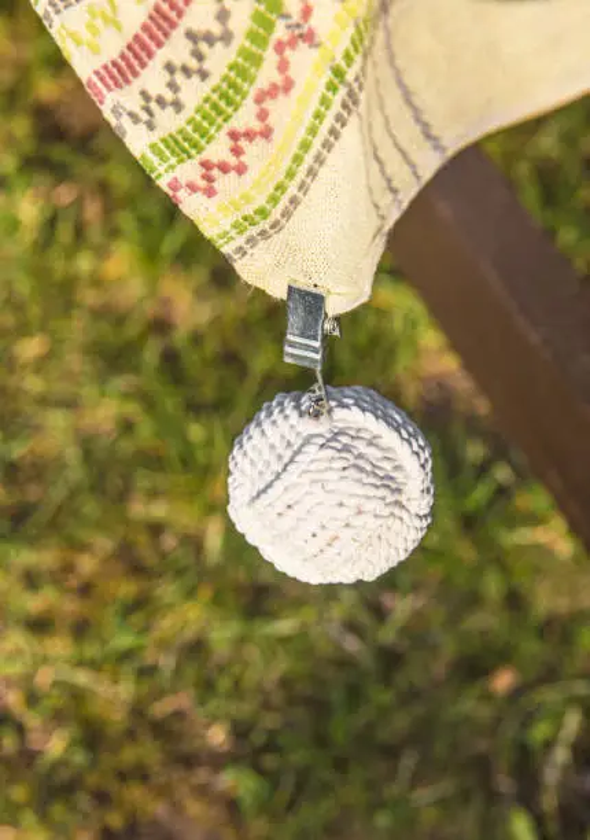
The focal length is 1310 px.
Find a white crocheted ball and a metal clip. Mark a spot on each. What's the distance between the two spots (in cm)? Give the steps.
White crocheted ball: at (332, 485), depth ≈ 41.4 cm
Metal clip: at (309, 339), depth ≈ 39.5 cm
Gap in the image plane ≈ 4.5 cm
Depth gap = 41.4 − 39.5 = 1.9 cm
Straight-line distance = √(gap in the image plane² + depth gap²) = √(4.5² + 1.9²) = 4.9 cm
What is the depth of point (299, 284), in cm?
38.9
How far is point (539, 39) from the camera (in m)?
0.383
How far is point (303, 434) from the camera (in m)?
0.421
